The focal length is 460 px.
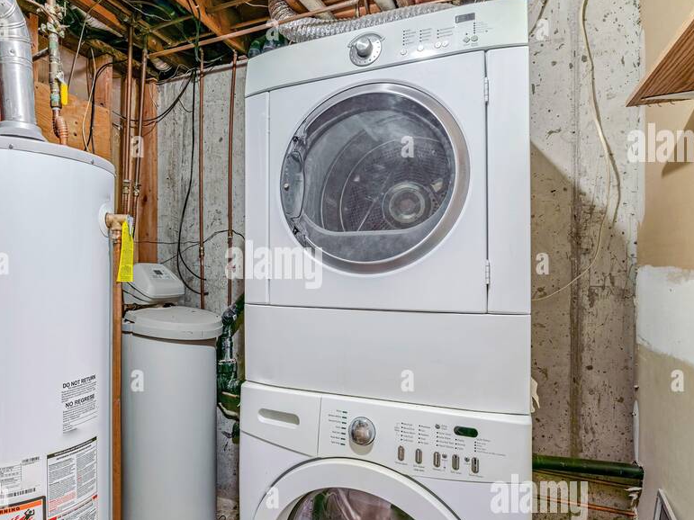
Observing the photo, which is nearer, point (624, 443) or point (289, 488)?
point (289, 488)

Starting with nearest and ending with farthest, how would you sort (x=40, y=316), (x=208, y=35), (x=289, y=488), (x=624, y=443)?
(x=40, y=316) < (x=289, y=488) < (x=624, y=443) < (x=208, y=35)

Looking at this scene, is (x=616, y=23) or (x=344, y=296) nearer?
(x=344, y=296)

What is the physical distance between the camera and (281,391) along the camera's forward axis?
1250 millimetres

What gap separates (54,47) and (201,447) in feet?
5.02

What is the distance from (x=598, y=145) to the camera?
75.4 inches

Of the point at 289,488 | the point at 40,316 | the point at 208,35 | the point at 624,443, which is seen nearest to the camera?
the point at 40,316

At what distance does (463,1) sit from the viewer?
1.90 metres

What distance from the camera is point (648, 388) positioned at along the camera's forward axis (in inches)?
63.1

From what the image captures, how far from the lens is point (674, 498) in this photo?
4.19 feet

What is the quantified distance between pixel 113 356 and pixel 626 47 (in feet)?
6.75

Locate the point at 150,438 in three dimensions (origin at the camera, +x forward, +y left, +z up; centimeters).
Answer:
(171, 82, -74)

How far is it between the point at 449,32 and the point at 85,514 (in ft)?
4.84

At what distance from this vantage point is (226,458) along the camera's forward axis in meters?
2.17

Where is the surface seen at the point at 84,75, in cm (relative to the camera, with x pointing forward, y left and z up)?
(200, 121, 83)

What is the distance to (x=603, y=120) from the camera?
1.93 metres

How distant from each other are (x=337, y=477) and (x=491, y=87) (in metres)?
1.01

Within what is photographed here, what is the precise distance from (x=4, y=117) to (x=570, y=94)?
1.91 metres

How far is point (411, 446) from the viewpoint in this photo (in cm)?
110

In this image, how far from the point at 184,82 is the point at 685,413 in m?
2.43

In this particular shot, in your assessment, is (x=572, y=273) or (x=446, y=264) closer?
(x=446, y=264)

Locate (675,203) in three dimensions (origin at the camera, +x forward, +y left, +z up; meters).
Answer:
(1.43, -0.87, 0.14)

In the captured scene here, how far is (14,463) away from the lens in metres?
0.85
